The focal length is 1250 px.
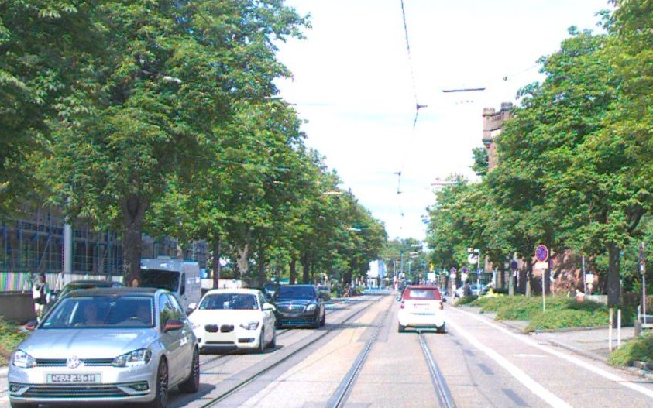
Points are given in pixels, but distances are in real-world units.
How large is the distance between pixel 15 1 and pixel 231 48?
14443mm

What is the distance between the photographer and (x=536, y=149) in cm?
4642

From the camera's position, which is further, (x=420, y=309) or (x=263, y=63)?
(x=420, y=309)

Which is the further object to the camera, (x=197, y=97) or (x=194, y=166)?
(x=194, y=166)

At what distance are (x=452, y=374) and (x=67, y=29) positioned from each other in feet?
42.2

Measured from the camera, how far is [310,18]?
40291mm

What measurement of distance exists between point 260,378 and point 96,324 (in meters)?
3.97

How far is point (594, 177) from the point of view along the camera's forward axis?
144ft

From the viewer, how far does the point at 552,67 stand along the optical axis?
46.9 m

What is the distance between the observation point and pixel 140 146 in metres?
36.5

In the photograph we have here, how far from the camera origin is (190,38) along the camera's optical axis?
132 ft

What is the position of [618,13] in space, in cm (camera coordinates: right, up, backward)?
(476, 296, -2029)

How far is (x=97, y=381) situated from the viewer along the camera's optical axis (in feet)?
47.7

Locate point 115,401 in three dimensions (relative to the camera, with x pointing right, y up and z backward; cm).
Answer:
(-249, -223, -1491)

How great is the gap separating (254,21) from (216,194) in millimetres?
13703

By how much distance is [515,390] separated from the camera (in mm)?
18536

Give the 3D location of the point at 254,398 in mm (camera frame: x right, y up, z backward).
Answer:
(-960, -2484, -16736)

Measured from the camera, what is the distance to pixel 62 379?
1478cm

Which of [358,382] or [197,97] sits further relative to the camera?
[197,97]

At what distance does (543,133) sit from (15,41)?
2583cm

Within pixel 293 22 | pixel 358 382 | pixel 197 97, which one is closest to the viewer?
pixel 358 382

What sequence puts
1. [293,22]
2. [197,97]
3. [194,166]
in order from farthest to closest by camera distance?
[194,166]
[293,22]
[197,97]

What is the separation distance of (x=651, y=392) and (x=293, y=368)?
714cm
